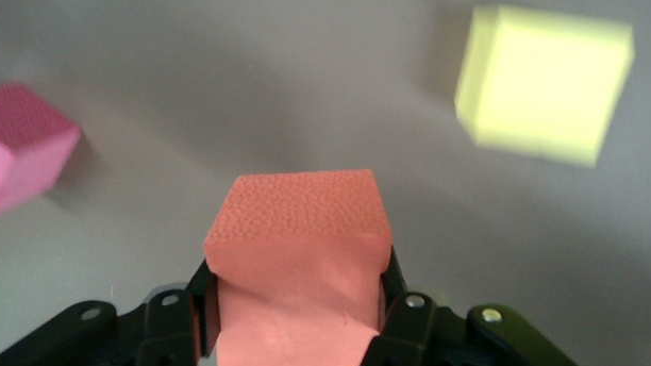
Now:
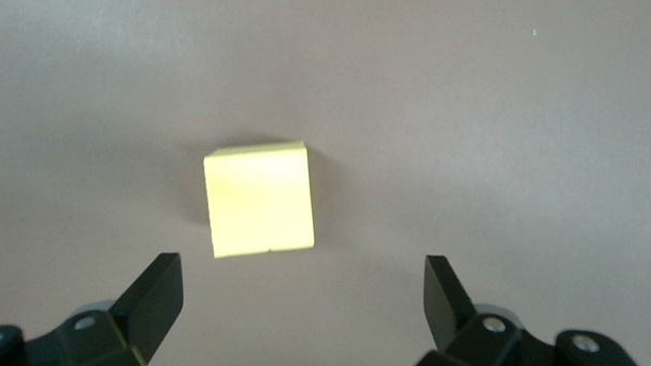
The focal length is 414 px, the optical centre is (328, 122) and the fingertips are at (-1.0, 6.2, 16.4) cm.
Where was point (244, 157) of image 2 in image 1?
[551, 31]
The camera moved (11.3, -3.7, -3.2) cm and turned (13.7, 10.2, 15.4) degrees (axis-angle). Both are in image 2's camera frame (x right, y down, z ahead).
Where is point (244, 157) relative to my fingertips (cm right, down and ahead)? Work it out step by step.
In image 1: (551, 31)
Lens distortion: small
With the camera's turn undone = (551, 31) rotated by (-13.7, -10.2, -15.4) degrees = (442, 93)
Disparity in x = 442 - 244 = 198 px
Pixels from centre = 442 - 328 = 114 px
Depth = (focal length * move right - pixels from centre * move ahead) / disparity = (414 * 11.3 - 114 * (-3.2)) / 198 = (4678.2 - (-364.8)) / 198 = 5043 / 198 = 25.5 cm
Right of the camera = (x - centre x) * depth / focal length = (244 - 328) * 25.5 / 414 = -5.2 cm
Down from the camera = (y - centre y) * depth / focal length = (157 - 122) * 25.5 / 414 = 2.2 cm
Offset = (right, down, depth) - fingertips = (-5.2, 2.2, 25.5) - (-1.0, 6.2, 16.4) = (-4.2, -4.0, 9.1) cm
Is that point where the fingertips would close? no
